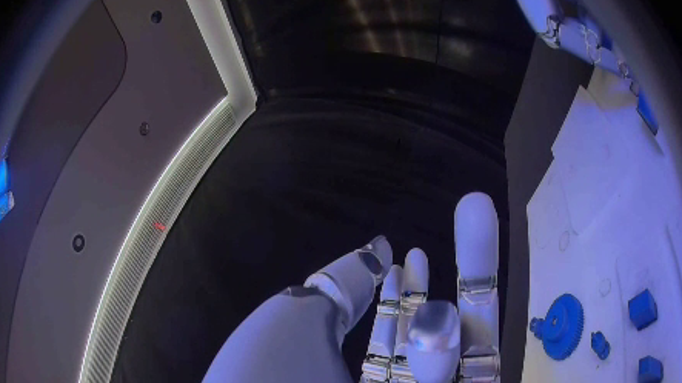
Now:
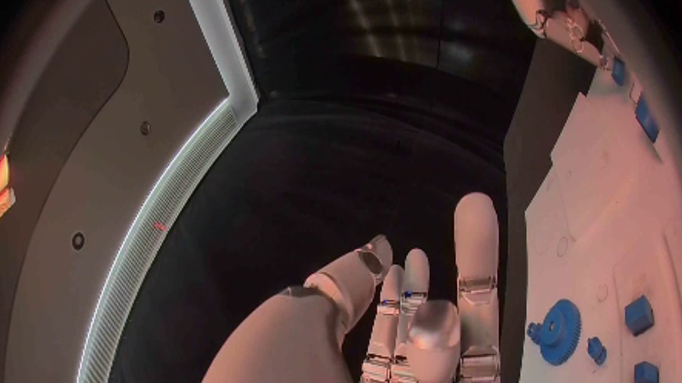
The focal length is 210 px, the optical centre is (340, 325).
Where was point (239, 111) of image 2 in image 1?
[238, 109]
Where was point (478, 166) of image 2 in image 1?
[478, 162]
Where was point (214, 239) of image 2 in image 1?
[214, 238]
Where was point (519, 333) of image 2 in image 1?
[521, 328]
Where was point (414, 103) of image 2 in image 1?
[414, 100]
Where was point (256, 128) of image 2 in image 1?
[255, 126]
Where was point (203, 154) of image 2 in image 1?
[203, 154]
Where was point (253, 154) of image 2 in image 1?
[252, 153]
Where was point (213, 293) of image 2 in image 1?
[213, 292]
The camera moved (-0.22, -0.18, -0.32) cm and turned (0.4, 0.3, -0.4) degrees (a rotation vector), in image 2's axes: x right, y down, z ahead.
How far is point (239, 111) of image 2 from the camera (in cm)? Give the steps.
Same point in image 1: (238, 109)
Lens distortion: too large to triangulate
Depth ≈ 148.0 cm
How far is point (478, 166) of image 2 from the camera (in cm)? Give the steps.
Same point in image 1: (478, 162)
Lens distortion: too large to triangulate
Depth ≈ 74.2 cm
